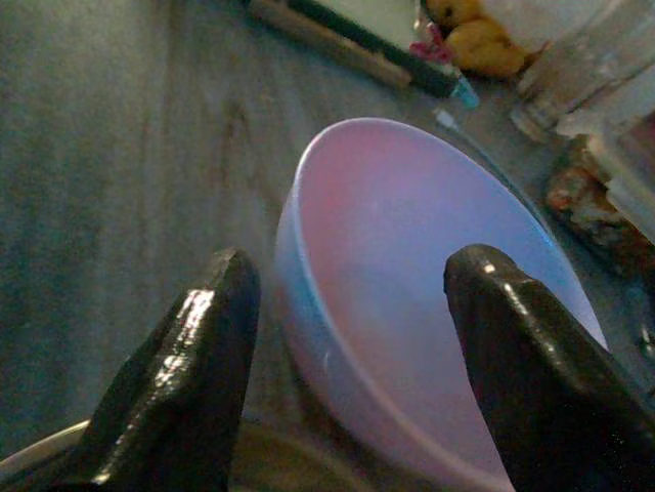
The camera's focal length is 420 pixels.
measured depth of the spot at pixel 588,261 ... 13 inches
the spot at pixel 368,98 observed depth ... 11 inches
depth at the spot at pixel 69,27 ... 7 inches
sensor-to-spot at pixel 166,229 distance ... 6 inches
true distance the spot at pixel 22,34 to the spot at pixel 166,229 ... 4 inches
